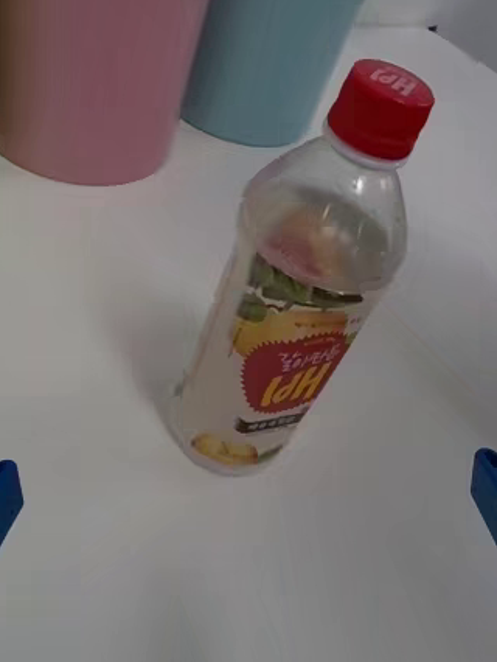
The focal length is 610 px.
**Question:** Which one is less deep in the scene, the spot at pixel (x=149, y=557) or the spot at pixel (x=204, y=81)?
**Answer:** the spot at pixel (x=149, y=557)

**Question:** I'd like to know the distance between the spot at pixel (x=212, y=121) and the spot at pixel (x=465, y=171). Give it in centimetres.
**Answer:** 28 cm

**Question:** Looking at this photo, is the spot at pixel (x=465, y=171) farther from the camera than the spot at pixel (x=212, y=121)? Reply YES or NO.
**Answer:** YES

**Question:** depth of the spot at pixel (x=53, y=252)
Give it in centimetres.
**Answer:** 39 cm

**Question:** Give me the range from the camera to the spot at pixel (x=249, y=226). Give it in centimetres.
**Answer:** 23 cm

**Question:** Tell me the distance from the viewpoint to the spot at pixel (x=120, y=191). Give it in centimetres.
**Answer:** 45 cm

**Question:** How far apart, point to point, are the spot at pixel (x=120, y=191) and the spot at pixel (x=53, y=252)? Give it in centimetres.
**Answer:** 9 cm

